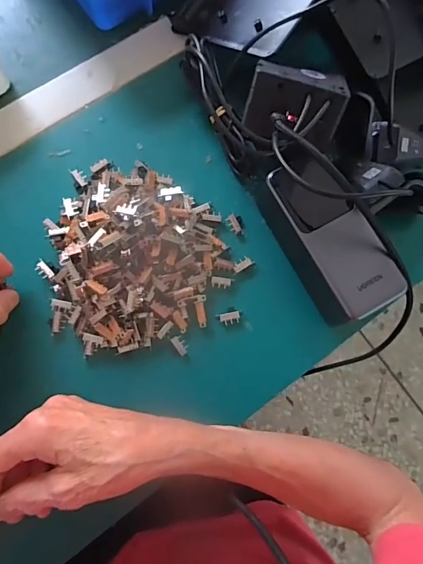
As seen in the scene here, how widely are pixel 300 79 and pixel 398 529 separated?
0.34 meters

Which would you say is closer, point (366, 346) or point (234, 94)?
point (234, 94)

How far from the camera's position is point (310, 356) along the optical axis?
0.34 metres

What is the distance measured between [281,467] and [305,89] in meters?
0.27

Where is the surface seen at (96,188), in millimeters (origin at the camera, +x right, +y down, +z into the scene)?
(-94, -77, 340)

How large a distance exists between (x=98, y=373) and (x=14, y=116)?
0.24 m

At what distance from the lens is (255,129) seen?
1.036ft

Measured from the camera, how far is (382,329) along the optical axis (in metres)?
1.13

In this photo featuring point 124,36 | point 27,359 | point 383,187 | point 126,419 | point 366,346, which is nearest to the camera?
point 126,419

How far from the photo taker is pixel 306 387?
1.09m

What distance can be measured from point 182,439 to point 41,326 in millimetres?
148

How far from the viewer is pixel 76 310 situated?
32.7 centimetres

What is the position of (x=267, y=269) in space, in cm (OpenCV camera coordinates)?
(4.7, -1.0, 34.8)

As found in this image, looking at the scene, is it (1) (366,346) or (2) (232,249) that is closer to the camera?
(2) (232,249)

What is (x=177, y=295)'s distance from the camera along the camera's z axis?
32.6cm

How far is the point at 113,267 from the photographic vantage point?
0.31 meters

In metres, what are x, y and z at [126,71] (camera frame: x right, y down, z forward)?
(-0.077, -0.193, 0.379)

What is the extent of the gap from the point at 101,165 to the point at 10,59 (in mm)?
142

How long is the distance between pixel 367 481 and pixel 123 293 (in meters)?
0.24

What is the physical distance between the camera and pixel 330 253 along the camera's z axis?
30.7 cm

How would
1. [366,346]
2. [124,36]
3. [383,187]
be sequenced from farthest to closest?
[366,346], [124,36], [383,187]

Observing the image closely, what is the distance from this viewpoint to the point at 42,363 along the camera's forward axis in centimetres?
32.8

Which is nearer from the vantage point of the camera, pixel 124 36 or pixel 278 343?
pixel 278 343
